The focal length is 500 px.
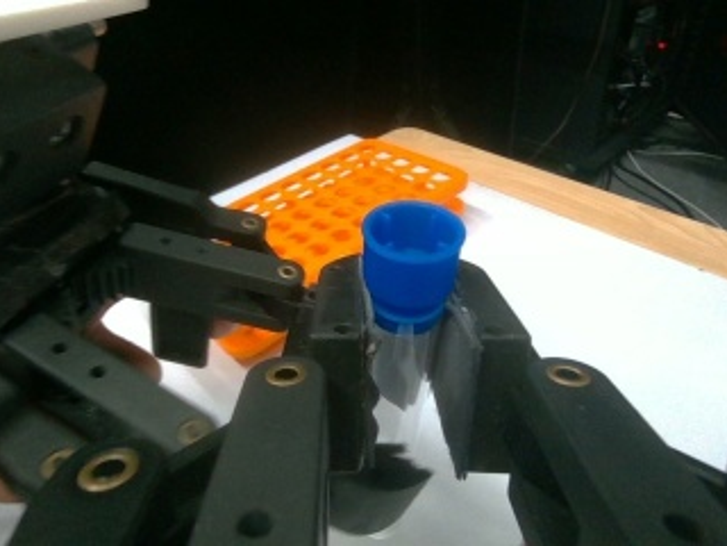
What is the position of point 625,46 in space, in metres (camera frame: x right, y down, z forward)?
(0.881, -0.761, 1.674)

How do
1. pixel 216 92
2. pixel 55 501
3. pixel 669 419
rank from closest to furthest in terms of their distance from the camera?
pixel 55 501 < pixel 669 419 < pixel 216 92

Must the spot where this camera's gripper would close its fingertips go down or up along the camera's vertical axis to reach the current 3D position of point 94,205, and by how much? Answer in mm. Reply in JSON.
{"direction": "up", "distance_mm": 25}

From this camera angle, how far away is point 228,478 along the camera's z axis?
0.051 meters

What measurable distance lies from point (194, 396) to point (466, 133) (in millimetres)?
1436

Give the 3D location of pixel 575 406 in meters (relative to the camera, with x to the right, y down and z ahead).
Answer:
(0.027, 0.017, 0.063)

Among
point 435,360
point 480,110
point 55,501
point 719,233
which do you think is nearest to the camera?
point 55,501

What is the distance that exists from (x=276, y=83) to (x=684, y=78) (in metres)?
1.476

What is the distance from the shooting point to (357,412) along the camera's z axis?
0.255ft

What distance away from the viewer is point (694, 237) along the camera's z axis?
43.1 cm

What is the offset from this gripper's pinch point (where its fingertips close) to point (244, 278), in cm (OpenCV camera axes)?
(-3.9, -0.5, 2.5)

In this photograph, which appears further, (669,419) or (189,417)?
(669,419)

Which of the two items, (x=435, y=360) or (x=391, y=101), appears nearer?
(x=435, y=360)

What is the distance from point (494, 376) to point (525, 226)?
0.377 metres

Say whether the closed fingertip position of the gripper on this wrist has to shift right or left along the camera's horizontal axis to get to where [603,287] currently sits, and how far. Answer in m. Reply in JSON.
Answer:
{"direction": "right", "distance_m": 0.167}

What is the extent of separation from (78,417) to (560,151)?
164.1 centimetres

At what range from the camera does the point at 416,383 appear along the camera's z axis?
0.093m

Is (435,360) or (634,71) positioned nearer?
(435,360)

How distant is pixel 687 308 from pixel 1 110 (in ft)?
1.255

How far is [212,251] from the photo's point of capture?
139 millimetres

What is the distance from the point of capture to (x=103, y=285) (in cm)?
13.4

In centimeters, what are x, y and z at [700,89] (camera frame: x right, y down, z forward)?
(112.3, -61.0, 166.6)

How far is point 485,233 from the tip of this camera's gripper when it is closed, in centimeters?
33.1

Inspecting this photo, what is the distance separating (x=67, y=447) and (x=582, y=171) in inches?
68.36

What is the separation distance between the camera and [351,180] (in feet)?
1.371

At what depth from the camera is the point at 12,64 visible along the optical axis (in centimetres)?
11.3

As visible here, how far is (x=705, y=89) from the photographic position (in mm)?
1633
